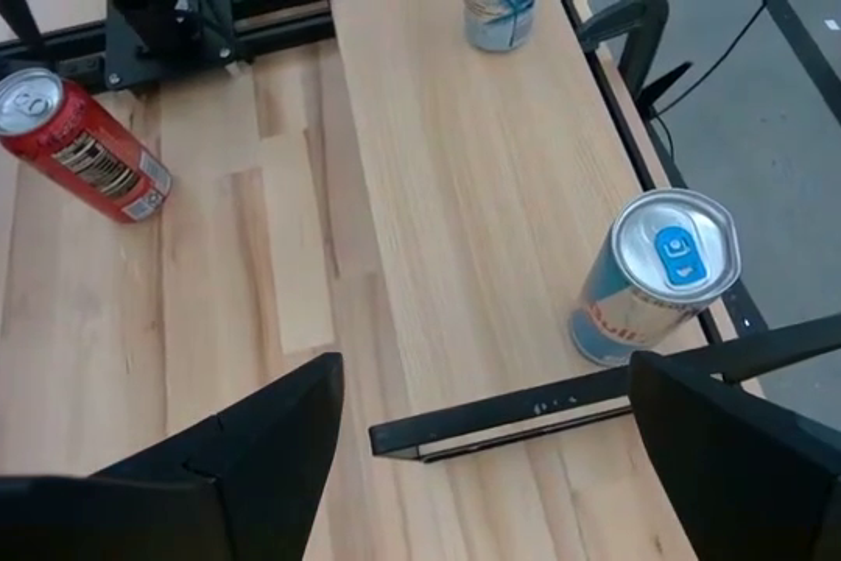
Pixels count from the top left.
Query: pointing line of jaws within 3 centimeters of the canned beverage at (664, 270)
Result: No
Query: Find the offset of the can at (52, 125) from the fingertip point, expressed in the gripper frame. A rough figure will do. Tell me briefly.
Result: The can at (52, 125) is 27 centimeters to the left, 4 centimeters up and 25 centimeters forward.
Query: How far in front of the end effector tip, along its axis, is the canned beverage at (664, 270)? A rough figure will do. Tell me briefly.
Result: That'd be 10 centimeters.
